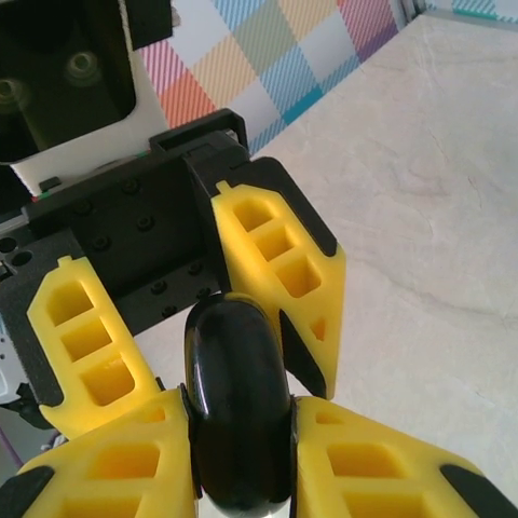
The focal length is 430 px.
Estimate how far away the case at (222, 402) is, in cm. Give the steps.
Actual size ≈ 2.0 cm
Endpoints: (186, 408), (289, 394)
Size in the image = sqrt((289 - 186)^2 + (408 - 394)^2) = 104 px
Distance from the camera = focal length * actual size / size in the image = 430 * 2.0 / 104 = 8.3 cm
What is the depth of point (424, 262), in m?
0.448
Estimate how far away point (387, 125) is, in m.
0.592
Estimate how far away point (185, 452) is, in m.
0.066
